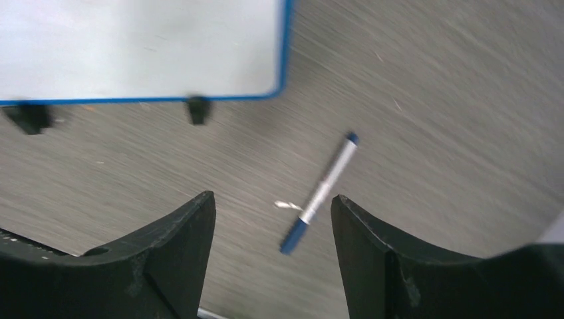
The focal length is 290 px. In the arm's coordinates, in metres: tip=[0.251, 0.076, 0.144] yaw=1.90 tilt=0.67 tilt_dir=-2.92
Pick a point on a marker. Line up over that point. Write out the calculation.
Marker: at (290, 242)
Spot straight below the gripper: (263, 153)
Offset right in the image ≈ 0.027 m
Offset up in the image ≈ -0.096 m
Image right, in the arm's axes = (cos(yaw), sin(yaw)) = (cos(1.90), sin(1.90)) = (-0.323, 0.946)
Image up, in the arm's axes = (-sin(yaw), cos(yaw)) = (-0.946, -0.323)
Move = offset right × image right + offset up × image up = 0.027 × (-0.323, 0.946) + (-0.096) × (-0.946, -0.323) = (0.082, 0.057) m
Goal = tip + move = (0.251, 0.076) + (0.082, 0.057) = (0.333, 0.133) m
Length of the move = √(0.082² + 0.057²) = 0.100 m
Lined up to begin with (within 0.02 m)? 0.100 ≥ 0.02, so no
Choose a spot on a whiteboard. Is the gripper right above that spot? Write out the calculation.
Whiteboard: at (92, 51)
Spot straight below the gripper: (263, 153)
Offset right in the image ≈ -0.111 m
Offset up in the image ≈ 0.081 m
Image right, in the arm's axes = (cos(yaw), sin(yaw)) = (cos(1.90), sin(1.90)) = (-0.323, 0.946)
Image up, in the arm's axes = (-sin(yaw), cos(yaw)) = (-0.946, -0.323)
Move = offset right × image right + offset up × image up = -0.111 × (-0.323, 0.946) + 0.081 × (-0.946, -0.323) = (-0.041, -0.131) m
Goal = tip + move = (0.251, 0.076) + (-0.041, -0.131) = (0.210, -0.055) m
Length of the move = √((-0.041)² + (-0.131)²) = 0.137 m
Lined up (within 0.02 m)? 0.137 ≥ 0.02, so no
